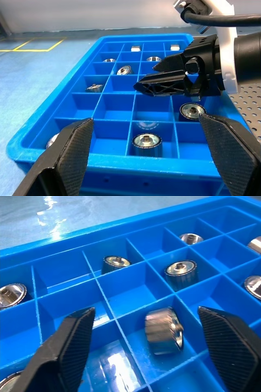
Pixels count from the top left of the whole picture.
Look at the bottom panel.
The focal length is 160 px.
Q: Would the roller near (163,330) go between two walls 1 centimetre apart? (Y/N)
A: N.
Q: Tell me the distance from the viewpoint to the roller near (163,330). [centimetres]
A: 12.4
